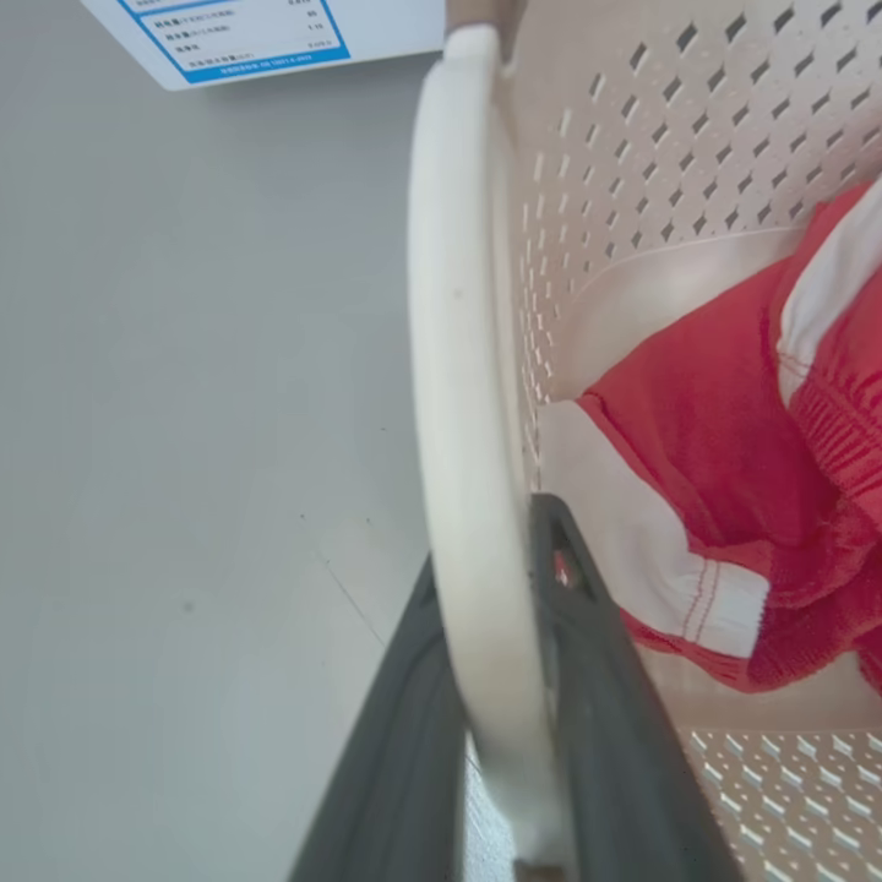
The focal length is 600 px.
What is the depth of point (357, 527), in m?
0.241
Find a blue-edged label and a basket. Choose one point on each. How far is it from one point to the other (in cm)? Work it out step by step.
Blue-edged label: at (224, 38), depth ≈ 21.3 cm
Basket: at (644, 130), depth ≈ 17.1 cm
Gap across the image ≈ 15.7 cm
Depth gap = 21.3 - 17.1 = 4.2 cm
Distance = sqrt(gap across the image^2 + depth gap^2) = sqrt(15.7^2 + 4.2^2) = 16.3 cm
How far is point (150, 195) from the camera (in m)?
0.260
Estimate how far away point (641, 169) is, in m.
0.184
